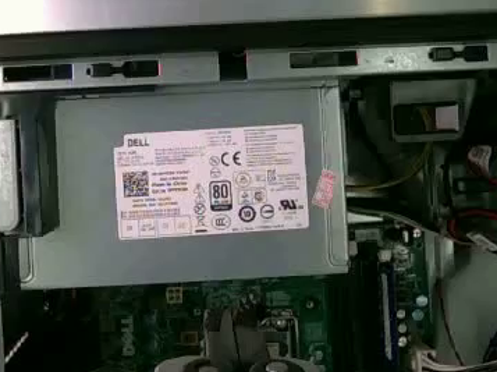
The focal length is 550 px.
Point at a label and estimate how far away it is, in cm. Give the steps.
Position in the image: (237, 179)
Endpoints: (116, 187), (305, 176)
Size in pixels = sqrt((305 - 116)^2 + (187 - 176)^2) = 189 px
True size ≈ 7.6 cm
Depth = focal length * true size / size in pixels = 550 * 7.6 / 189 = 22.1 cm
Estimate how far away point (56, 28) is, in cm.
38.5
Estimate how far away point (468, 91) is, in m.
0.227
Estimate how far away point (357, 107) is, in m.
0.377
